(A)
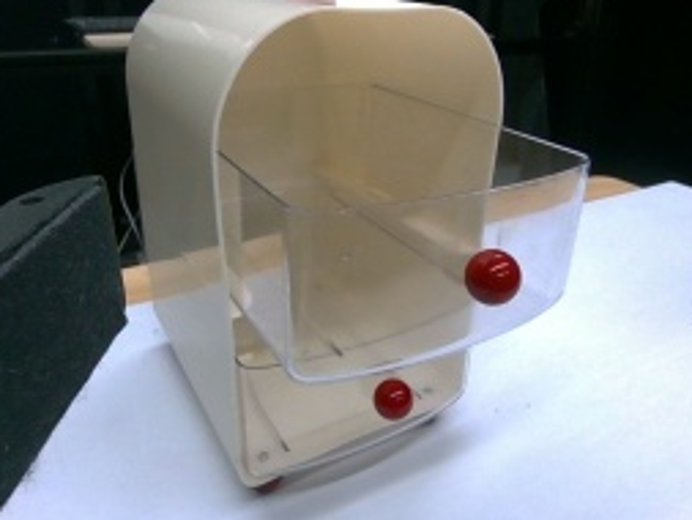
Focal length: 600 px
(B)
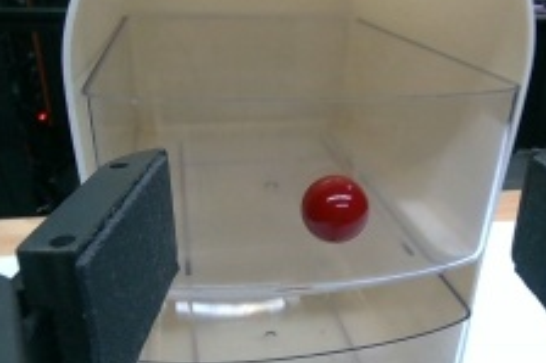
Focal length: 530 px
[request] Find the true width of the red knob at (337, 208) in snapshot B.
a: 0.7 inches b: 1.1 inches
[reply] a
